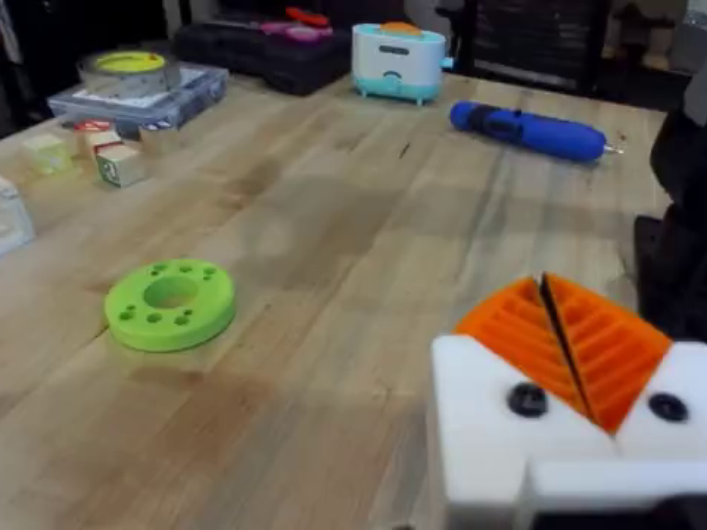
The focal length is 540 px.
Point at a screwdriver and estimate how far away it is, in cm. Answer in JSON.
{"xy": [564, 139], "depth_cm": 67.3}
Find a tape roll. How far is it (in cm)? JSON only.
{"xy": [125, 74], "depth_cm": 62.4}
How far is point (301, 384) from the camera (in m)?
0.36
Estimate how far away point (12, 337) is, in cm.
37.2
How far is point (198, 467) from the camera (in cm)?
30.5
